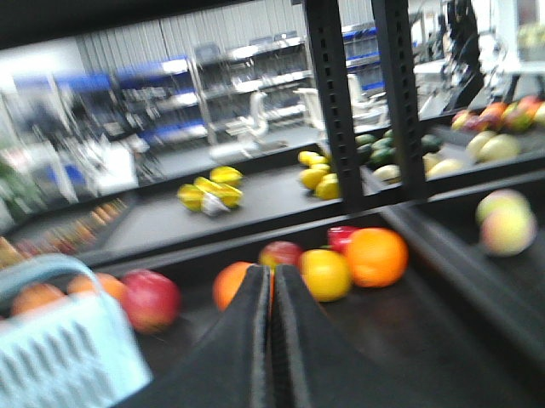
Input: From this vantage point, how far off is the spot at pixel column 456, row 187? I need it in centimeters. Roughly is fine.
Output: 92 centimeters
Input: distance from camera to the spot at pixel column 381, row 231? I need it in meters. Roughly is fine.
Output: 0.69 meters
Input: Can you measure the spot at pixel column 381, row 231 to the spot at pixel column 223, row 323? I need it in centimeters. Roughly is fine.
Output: 63 centimeters
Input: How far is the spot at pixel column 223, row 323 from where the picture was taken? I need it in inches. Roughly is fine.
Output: 3 inches
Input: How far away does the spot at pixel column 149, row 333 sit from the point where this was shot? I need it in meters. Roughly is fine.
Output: 0.71 meters
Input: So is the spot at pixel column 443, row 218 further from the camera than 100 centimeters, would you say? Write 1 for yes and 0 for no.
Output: 0
